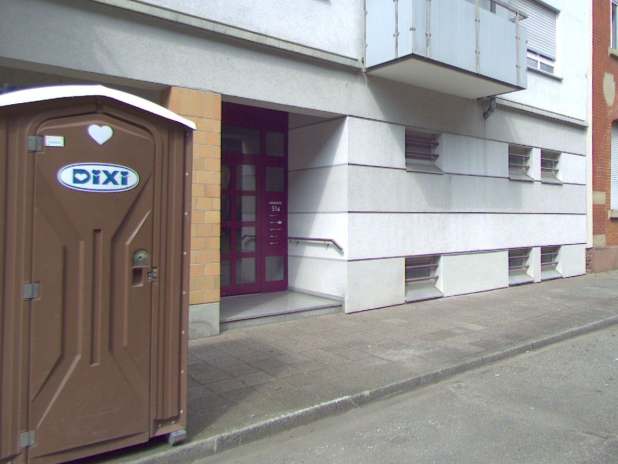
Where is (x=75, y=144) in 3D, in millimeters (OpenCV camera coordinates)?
(-1329, -484, 3123)

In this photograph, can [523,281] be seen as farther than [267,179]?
Yes

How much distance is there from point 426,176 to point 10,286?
6.71 m

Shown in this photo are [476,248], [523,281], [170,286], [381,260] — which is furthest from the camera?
[523,281]

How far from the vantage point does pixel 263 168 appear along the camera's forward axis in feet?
28.0

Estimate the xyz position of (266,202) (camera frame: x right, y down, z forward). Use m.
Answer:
(-0.68, -0.47, 8.59)

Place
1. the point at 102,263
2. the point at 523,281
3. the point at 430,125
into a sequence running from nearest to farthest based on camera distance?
the point at 102,263, the point at 430,125, the point at 523,281

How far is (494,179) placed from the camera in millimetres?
9719

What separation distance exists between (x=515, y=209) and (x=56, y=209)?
897 cm

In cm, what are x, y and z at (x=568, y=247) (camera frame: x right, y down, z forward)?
(594, 35, 1140)

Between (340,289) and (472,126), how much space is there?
4.00 m

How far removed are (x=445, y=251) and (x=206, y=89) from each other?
16.0 feet

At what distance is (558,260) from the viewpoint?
11.3 m

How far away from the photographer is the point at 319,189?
8136mm

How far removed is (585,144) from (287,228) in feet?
25.9

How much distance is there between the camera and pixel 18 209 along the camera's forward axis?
3034 millimetres

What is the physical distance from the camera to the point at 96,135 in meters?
3.20

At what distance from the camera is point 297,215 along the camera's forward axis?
8.63 m

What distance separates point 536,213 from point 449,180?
2.97 metres

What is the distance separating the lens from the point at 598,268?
12209 mm

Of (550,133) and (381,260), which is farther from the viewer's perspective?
(550,133)

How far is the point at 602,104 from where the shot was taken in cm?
1228

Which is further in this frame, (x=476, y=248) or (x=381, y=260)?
(x=476, y=248)
